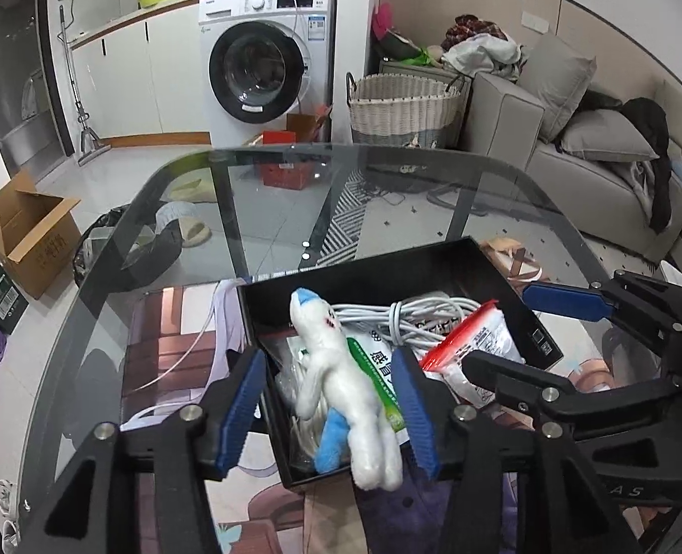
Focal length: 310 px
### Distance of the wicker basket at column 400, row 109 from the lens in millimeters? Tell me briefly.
The camera is 922 mm from the wicker basket at column 400, row 109.

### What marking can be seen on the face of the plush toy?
The plush toy has red markings on its face.

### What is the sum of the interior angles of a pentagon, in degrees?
540 degrees

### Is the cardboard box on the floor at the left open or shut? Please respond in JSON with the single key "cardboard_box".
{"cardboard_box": "open"}

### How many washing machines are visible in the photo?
There is one washing machine visible.

